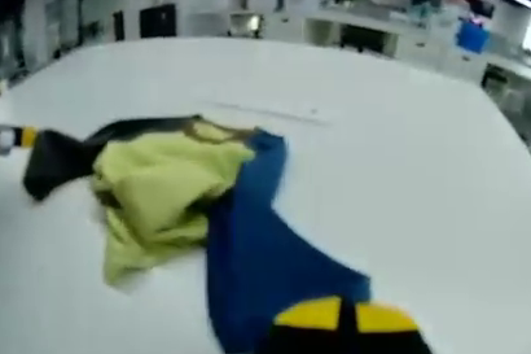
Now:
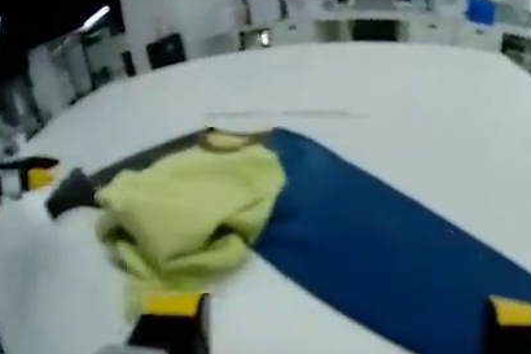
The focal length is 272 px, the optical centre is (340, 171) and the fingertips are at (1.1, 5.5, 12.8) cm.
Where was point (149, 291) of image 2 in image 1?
[129, 255]
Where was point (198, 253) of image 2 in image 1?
[179, 228]
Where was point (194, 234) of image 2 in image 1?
[177, 210]
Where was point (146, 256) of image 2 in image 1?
[132, 224]
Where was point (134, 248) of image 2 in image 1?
[120, 215]
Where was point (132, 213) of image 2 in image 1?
[124, 183]
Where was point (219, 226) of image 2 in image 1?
[193, 204]
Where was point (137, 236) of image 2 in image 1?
[125, 205]
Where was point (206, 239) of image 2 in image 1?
[183, 214]
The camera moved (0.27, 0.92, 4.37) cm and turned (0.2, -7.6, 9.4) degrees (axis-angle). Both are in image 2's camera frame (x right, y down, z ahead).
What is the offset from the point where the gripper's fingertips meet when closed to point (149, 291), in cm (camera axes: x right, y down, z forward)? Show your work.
In image 1: (129, 255)
Lens distortion: too large to triangulate
Estimated depth ≈ 17.7 cm
Right of the camera ≈ -16.7 cm
Down from the camera ≈ 10.4 cm
Offset = (right, down, depth) - fingertips = (-16.7, 10.4, 17.7) - (1.1, 5.5, 12.8) = (-17.8, 4.9, 4.9) cm
Would closing now pinch that exact spot? no
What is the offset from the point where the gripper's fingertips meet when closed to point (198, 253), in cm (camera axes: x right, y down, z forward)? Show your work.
In image 1: (179, 228)
Lens distortion: too large to triangulate
Estimated depth ≈ 19.2 cm
Right of the camera ≈ -11.5 cm
Down from the camera ≈ 6.6 cm
Offset = (right, down, depth) - fingertips = (-11.5, 6.6, 19.2) - (1.1, 5.5, 12.8) = (-12.6, 1.1, 6.4) cm
Would closing now pinch that exact spot? no
